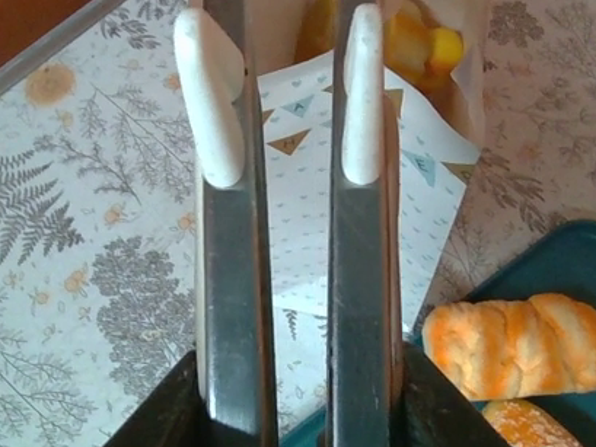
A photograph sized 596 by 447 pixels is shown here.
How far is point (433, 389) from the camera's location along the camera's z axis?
2.95 inches

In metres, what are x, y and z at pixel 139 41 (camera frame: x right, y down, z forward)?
(-0.148, -0.169, 0.513)

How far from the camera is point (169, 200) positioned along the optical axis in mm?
451

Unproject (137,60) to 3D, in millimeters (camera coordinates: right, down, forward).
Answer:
(-146, -149, 505)

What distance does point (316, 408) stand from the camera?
1.266 feet

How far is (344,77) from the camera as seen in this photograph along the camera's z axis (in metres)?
0.083

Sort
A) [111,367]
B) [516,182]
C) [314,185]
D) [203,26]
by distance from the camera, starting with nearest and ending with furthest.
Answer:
[203,26] < [314,185] < [111,367] < [516,182]

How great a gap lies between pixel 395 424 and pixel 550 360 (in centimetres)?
29.7

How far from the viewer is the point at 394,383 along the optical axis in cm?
7.8

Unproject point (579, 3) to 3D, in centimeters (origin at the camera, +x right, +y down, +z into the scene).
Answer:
(25.0, -19.6, 49.3)

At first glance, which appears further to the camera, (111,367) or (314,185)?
(111,367)

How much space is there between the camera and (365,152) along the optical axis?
0.264 ft

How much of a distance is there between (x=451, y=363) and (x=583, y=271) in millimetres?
132

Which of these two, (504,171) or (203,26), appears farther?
(504,171)

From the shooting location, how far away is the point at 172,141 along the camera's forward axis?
0.471m

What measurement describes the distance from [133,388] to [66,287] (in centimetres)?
9.5

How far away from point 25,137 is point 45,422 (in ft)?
0.780

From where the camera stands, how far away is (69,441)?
39.0cm

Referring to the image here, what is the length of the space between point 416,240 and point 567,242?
226 millimetres

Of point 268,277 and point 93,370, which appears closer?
point 268,277

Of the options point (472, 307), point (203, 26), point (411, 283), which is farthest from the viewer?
point (472, 307)

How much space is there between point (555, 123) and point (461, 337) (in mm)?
213

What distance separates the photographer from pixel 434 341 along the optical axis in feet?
1.144
